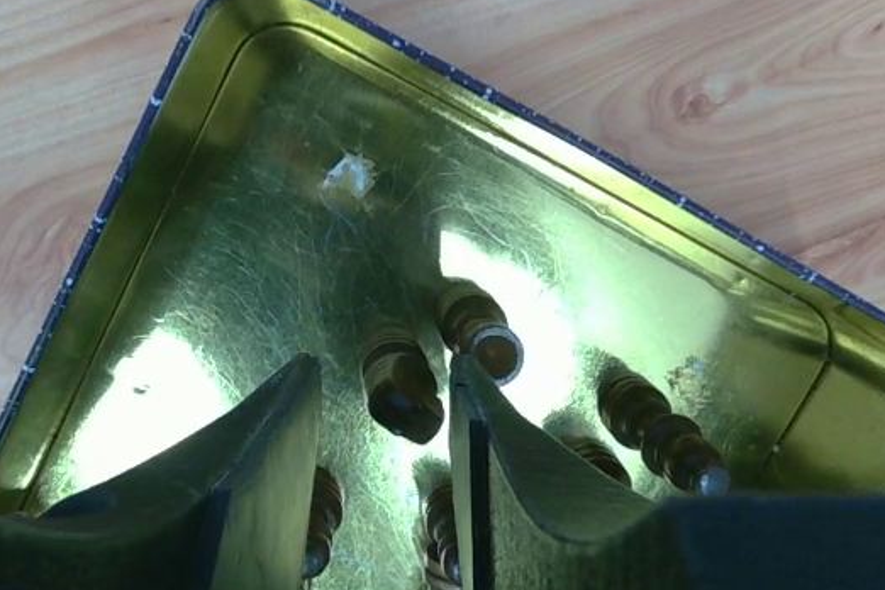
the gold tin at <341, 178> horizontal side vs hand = left
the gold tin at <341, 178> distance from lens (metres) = 0.17
